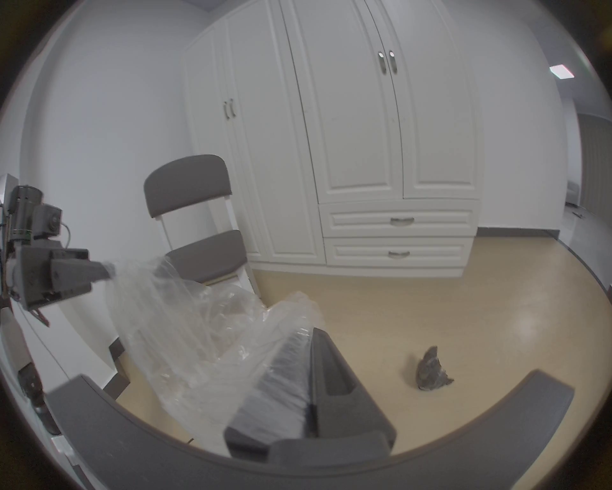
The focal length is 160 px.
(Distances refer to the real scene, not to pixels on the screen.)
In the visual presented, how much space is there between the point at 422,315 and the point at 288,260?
79.4cm

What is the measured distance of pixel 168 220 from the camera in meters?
0.958

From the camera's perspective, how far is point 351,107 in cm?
55.2

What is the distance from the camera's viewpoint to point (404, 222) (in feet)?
2.291

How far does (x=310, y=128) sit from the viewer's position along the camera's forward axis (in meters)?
0.645

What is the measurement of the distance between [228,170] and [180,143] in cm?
49.2

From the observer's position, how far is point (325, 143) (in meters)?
0.662

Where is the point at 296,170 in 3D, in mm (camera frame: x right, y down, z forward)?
(-47, -364, 760)

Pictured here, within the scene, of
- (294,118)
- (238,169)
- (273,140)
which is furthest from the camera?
(238,169)

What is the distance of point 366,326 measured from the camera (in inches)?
24.98

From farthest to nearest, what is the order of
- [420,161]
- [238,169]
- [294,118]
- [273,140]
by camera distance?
[238,169]
[273,140]
[294,118]
[420,161]

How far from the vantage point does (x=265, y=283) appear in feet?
3.441

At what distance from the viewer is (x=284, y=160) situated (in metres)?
0.754

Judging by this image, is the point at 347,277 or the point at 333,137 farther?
the point at 347,277

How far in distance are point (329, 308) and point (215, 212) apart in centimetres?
97.1

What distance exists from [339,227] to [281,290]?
49.1cm

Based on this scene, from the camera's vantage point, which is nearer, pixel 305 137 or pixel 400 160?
pixel 400 160

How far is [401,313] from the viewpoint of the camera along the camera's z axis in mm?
647

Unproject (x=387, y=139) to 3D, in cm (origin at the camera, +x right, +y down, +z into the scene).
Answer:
(33.8, -43.5, 57.2)

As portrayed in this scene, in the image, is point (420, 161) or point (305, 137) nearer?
point (420, 161)

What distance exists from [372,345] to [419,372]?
0.777 ft

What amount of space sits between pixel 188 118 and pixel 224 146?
40.8 cm

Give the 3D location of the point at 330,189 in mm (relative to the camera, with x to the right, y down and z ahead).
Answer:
(114, -261, 756)
